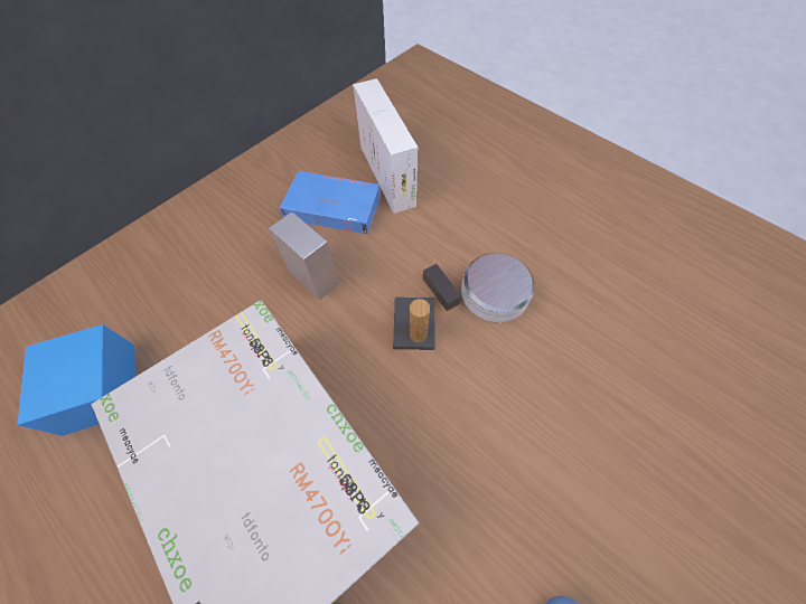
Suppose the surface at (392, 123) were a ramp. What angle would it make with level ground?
About 0°
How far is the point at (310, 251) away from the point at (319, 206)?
About 14.2 cm
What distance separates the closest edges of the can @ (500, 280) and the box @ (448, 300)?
About 0.5 cm
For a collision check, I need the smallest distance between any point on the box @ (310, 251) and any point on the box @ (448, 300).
About 10.8 cm
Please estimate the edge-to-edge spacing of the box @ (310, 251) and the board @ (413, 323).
About 7.6 cm
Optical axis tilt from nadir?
About 29°
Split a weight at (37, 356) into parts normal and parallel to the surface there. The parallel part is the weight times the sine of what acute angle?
About 0°
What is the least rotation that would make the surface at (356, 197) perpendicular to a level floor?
About 90°
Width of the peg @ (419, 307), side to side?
About 2.1 cm
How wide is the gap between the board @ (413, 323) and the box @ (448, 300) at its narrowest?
About 0.5 cm
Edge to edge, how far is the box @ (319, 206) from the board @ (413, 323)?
About 11.3 cm
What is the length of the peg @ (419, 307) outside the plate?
About 6.7 cm
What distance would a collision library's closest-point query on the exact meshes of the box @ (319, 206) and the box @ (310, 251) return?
About 5.4 cm
